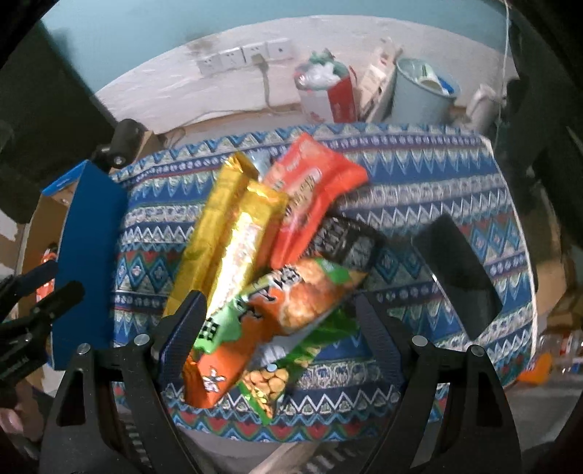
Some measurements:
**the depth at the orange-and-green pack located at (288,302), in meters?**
0.150

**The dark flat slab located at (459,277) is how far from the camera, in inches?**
8.2

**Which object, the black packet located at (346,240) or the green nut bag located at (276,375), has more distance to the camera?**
black packet

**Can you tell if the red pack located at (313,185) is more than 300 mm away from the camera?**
No.

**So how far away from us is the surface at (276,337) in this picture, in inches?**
5.8

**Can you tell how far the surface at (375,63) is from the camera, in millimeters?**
549

